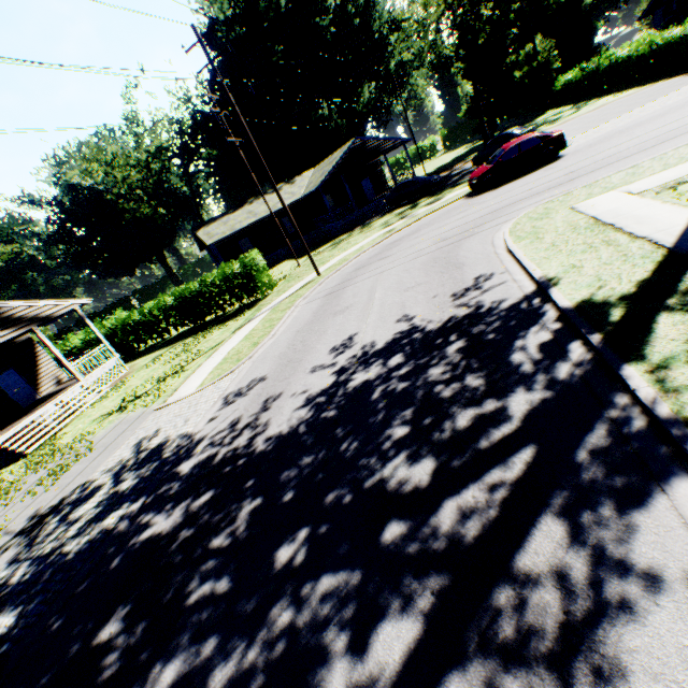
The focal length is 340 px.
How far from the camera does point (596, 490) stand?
3559 millimetres

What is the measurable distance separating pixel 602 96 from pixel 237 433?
45.5 metres

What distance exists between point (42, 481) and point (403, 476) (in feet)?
41.0

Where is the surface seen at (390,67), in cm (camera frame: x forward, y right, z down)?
(5322, 723, -4282)

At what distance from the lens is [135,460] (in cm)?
908

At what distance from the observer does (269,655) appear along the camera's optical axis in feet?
11.8

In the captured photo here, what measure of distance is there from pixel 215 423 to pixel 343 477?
4967mm

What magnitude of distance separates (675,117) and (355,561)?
21.2 m

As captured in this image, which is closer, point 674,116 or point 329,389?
point 329,389

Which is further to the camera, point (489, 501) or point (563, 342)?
point (563, 342)

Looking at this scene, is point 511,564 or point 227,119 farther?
point 227,119

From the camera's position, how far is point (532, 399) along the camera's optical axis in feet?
16.3

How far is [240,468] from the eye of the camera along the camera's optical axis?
6738mm

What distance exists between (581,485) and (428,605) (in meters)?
2.02

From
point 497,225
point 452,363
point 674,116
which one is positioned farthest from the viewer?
point 674,116

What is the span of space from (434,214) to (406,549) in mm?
19495

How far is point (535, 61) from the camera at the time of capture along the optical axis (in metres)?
44.1

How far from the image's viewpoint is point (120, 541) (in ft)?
21.1

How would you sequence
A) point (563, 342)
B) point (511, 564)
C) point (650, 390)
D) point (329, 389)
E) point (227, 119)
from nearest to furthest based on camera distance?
point (511, 564)
point (650, 390)
point (563, 342)
point (329, 389)
point (227, 119)

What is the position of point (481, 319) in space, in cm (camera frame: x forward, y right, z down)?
(752, 300, -53)

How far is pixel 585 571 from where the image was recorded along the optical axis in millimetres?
3037

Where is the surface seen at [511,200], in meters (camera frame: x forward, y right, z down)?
(14.95, 7.27, -6.24)

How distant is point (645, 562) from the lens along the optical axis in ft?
9.55
